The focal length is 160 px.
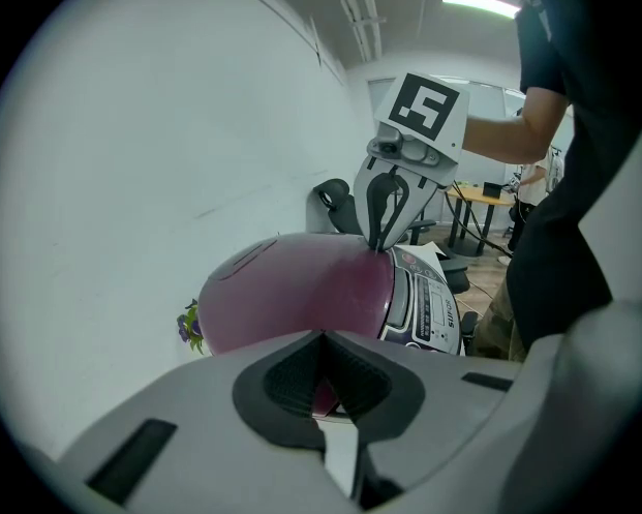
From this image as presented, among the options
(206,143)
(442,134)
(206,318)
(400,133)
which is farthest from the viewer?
(206,143)

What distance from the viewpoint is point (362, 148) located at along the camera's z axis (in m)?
1.970

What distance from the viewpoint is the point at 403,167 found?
0.148m

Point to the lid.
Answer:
(293, 290)

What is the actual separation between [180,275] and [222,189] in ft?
0.814

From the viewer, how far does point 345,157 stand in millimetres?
1413

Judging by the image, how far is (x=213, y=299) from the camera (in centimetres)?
16.1

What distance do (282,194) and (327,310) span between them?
591mm

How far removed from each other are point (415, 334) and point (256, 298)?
14.8 cm

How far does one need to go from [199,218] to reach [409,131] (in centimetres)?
43.4

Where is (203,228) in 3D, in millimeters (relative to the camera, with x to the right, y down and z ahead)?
(-293, -71, 330)

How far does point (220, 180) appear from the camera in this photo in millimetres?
357

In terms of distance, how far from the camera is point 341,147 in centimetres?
129.2

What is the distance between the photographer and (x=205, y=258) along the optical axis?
340 millimetres

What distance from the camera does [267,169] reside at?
1.681 ft

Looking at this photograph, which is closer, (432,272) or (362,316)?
(362,316)

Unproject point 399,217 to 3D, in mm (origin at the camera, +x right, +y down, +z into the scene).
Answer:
(93, -46, 169)

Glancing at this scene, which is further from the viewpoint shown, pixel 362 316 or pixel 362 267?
pixel 362 267
